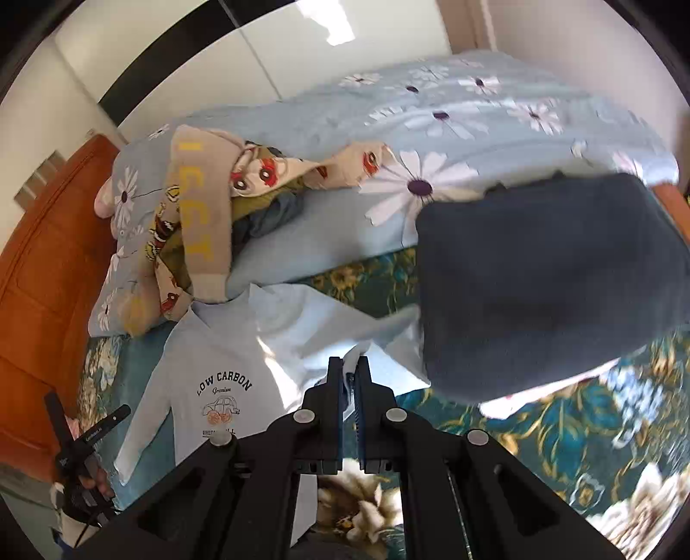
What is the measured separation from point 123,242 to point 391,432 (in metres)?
1.068

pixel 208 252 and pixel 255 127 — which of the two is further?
pixel 255 127

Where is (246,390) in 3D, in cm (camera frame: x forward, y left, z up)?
(37.5, 15.1, -14.9)

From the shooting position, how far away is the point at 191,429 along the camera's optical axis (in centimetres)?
37.2

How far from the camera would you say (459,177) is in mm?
362

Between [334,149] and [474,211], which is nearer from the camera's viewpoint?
[474,211]

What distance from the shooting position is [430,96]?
0.565m

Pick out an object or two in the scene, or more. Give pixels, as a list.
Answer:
- dark band [172, 56]

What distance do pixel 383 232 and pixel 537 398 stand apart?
1.028 ft

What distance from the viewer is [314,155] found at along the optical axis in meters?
0.574

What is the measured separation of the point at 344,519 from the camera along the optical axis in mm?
240

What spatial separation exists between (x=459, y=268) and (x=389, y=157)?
285 mm

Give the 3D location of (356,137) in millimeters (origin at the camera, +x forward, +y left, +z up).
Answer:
(540, -32, 365)

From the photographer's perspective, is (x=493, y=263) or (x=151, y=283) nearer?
(x=493, y=263)

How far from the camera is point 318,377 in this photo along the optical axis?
0.349m

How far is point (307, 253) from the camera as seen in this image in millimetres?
423

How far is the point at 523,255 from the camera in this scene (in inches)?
8.82

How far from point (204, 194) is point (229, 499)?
0.463 meters
